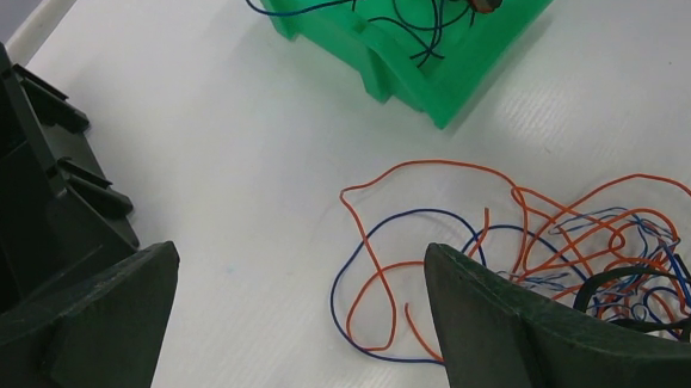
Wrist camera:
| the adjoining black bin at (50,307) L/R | left |
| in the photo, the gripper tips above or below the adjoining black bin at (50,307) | above |
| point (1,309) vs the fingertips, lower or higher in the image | lower |
